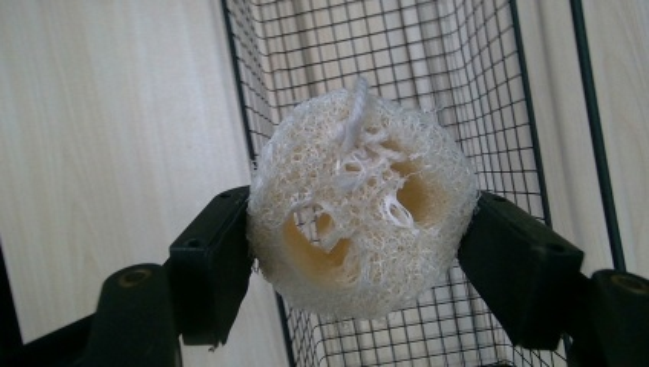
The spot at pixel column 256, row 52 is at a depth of 25.2 cm.
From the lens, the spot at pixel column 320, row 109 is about 7.1 cm away.
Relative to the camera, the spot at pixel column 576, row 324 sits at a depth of 6.5 cm.
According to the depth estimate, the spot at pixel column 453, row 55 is 24.3 cm from the camera.
